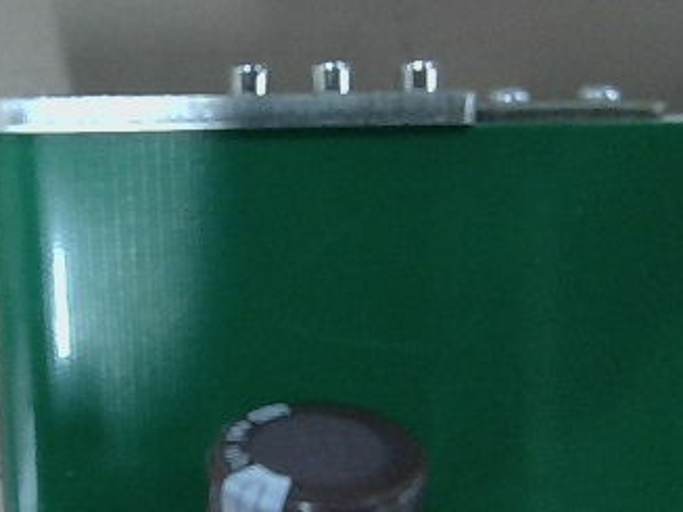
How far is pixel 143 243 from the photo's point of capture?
0.508 ft

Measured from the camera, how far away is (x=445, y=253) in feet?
0.54

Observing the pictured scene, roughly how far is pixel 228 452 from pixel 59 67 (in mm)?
119

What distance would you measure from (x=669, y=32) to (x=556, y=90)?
3.0 cm

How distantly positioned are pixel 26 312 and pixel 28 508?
34mm

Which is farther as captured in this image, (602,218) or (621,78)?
(621,78)

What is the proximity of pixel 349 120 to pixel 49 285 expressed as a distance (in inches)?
2.18

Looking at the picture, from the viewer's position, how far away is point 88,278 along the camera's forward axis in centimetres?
15.4

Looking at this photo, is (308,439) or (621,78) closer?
(308,439)

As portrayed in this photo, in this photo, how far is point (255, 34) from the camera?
0.22 metres

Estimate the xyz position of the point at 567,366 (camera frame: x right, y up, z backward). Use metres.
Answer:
(0.039, -0.019, -0.172)

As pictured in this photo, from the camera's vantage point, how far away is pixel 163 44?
8.66 inches

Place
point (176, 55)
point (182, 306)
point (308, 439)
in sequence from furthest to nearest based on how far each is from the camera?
point (176, 55), point (182, 306), point (308, 439)

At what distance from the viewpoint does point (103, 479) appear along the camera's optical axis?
0.16m

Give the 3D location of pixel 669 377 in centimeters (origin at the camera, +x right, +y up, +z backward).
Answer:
(5.7, -2.1, -17.6)

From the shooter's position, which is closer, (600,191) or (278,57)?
(600,191)

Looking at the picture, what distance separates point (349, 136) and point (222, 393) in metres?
0.05

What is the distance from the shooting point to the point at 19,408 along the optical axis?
6.17 inches

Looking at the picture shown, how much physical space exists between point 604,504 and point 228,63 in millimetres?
124

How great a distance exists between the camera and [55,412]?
0.16 metres

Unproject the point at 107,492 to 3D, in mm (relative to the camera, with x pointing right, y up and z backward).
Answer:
(-40, -40, -160)

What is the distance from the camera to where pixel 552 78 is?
0.779ft

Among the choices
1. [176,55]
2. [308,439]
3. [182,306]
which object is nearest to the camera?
[308,439]
